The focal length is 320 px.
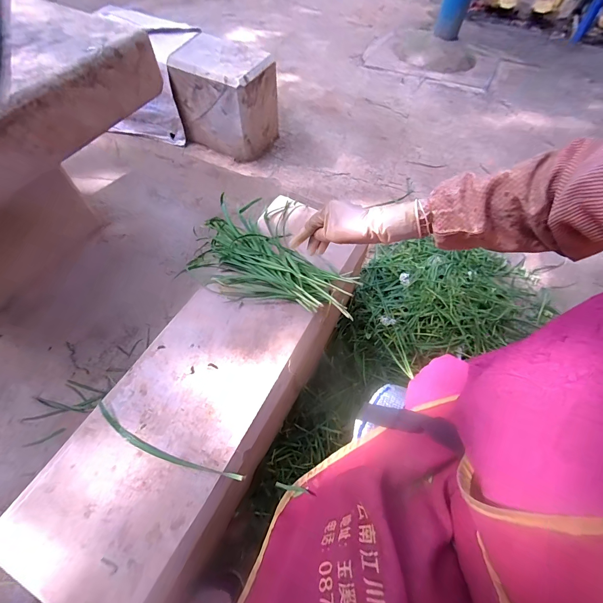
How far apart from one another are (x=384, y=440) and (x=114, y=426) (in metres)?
0.407

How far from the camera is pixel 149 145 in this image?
1.391 m

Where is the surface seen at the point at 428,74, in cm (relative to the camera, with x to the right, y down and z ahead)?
(78.3, -139.4, 194.8)

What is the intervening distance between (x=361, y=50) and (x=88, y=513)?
2.873 meters

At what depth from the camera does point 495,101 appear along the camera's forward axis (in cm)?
181.0

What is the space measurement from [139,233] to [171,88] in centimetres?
61.6

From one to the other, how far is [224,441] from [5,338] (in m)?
0.765

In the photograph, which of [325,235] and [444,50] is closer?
[325,235]

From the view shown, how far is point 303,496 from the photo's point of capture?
490 millimetres

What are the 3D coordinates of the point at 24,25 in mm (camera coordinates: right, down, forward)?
(-582, -581, 666)

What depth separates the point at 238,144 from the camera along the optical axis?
129.1 centimetres

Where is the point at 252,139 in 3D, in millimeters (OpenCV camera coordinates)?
(-197, -652, 1271)

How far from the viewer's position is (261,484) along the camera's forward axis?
68.6 cm

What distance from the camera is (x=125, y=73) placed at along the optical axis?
67.4 cm

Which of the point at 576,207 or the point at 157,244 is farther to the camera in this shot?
the point at 157,244

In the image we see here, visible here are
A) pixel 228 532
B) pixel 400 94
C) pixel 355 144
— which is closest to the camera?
pixel 228 532

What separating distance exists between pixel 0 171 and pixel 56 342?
0.454 metres

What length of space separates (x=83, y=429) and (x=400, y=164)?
1.441 meters

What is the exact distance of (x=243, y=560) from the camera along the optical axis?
2.038 feet

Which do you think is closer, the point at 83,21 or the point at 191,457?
the point at 191,457

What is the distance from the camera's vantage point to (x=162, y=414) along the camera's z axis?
0.504m

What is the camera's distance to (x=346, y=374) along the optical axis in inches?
31.90

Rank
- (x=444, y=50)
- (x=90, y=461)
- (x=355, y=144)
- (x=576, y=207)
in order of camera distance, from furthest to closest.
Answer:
1. (x=444, y=50)
2. (x=355, y=144)
3. (x=90, y=461)
4. (x=576, y=207)
